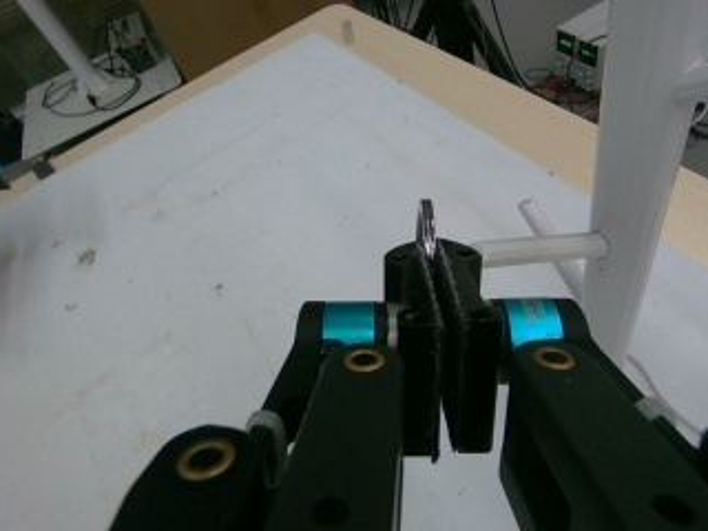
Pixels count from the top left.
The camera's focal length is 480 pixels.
[INFO] the white plastic peg stand near [633, 167] distance from viewpoint (m): 0.118
[INFO] point-to-point distance the white plastic peg stand near [633, 167]–point [348, 330] (m): 0.087
[INFO] greater camera distance (point [76, 25], point [348, 330]): point [76, 25]
[INFO] viewer distance to point [461, 82] (m): 0.484
[INFO] point [436, 397] vs point [432, 58] closest: point [436, 397]
